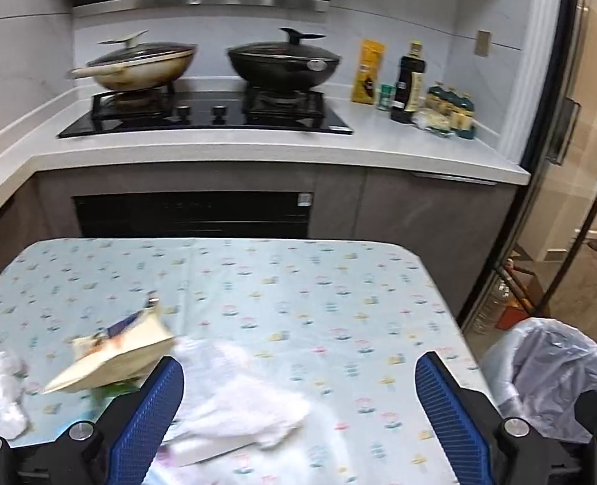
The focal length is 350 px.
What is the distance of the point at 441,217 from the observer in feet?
3.023

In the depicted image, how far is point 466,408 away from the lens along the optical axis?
7.9cm

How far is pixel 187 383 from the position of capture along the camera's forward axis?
0.245m

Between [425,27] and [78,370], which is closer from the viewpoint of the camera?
[78,370]

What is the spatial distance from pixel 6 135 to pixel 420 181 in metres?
1.078

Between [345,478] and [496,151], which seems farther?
[496,151]

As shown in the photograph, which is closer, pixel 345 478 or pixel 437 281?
pixel 345 478

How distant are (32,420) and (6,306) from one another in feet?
0.677

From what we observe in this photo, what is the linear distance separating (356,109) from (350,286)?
0.821 meters

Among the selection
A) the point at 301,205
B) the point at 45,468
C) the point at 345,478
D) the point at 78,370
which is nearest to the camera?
the point at 45,468

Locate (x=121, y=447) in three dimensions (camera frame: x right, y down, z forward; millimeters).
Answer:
(-42, 48, 65)

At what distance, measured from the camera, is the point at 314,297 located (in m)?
0.450

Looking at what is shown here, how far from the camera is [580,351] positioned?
400mm

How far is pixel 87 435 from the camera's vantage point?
0.064 m

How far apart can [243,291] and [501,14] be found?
1184mm

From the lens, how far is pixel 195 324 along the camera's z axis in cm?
39.2

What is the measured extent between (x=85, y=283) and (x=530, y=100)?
1156mm

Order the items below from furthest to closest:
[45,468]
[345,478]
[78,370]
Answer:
1. [345,478]
2. [78,370]
3. [45,468]

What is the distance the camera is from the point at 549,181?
882mm

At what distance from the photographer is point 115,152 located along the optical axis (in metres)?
0.670

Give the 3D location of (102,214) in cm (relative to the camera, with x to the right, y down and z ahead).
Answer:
(-47.6, -7.4, 76.0)

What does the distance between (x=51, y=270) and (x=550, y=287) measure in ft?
3.838

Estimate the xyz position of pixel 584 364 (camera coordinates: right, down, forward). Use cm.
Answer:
(45.6, 18.5, 39.6)
